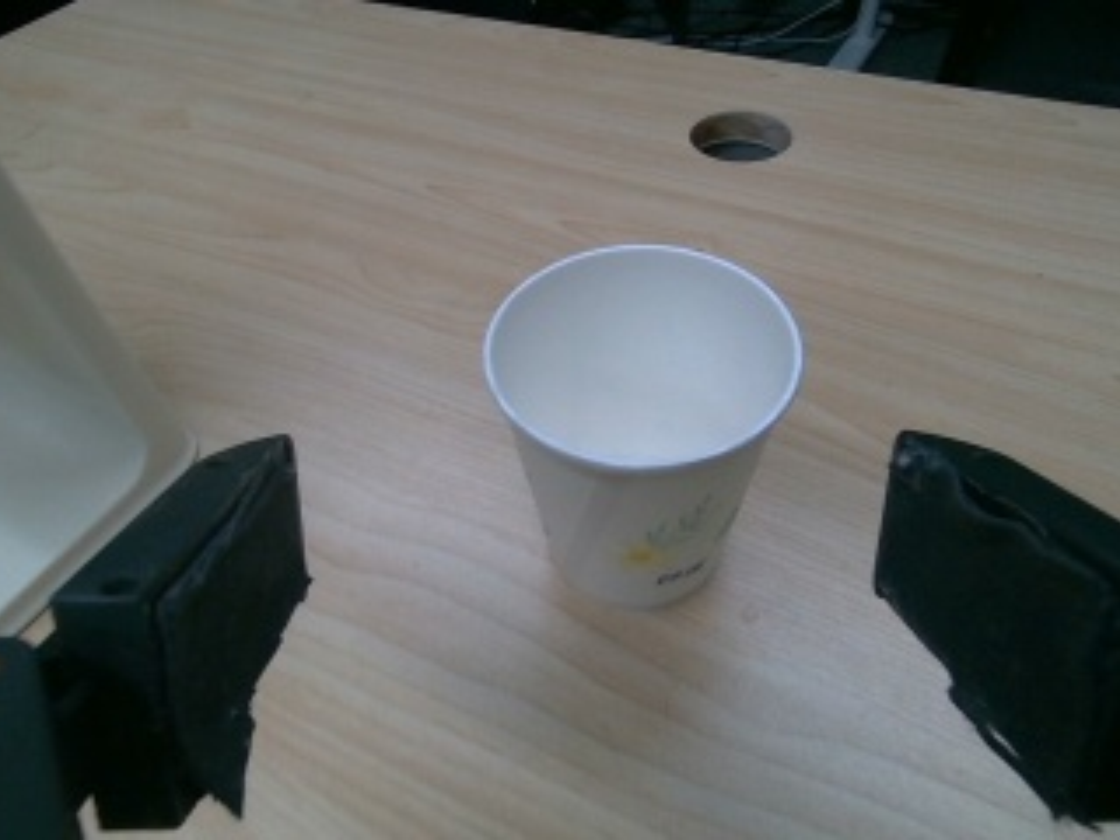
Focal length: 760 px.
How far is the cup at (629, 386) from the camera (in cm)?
20.4
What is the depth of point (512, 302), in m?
0.189
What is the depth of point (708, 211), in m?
0.342
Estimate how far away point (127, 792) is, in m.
0.066
